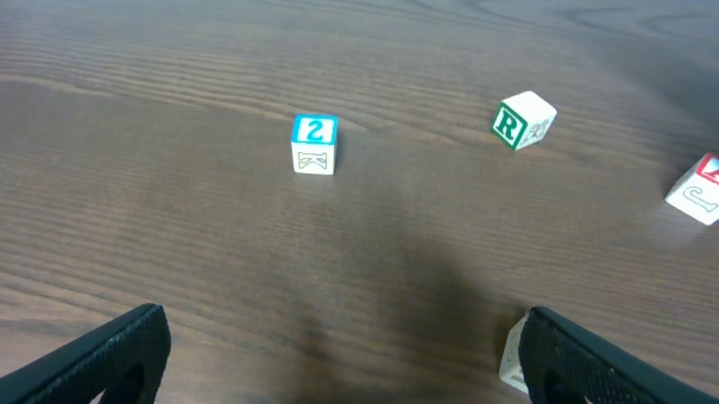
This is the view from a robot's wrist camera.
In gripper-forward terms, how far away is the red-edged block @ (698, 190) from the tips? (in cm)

16.4 cm or so.

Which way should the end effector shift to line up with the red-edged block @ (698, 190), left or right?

Right, I think.

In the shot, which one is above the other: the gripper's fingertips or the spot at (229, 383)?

In the shot, the gripper's fingertips are above the spot at (229, 383).

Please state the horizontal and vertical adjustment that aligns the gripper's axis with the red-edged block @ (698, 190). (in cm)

Go 24.3 cm right and 4.2 cm down.

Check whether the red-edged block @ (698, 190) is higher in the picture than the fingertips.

Yes.

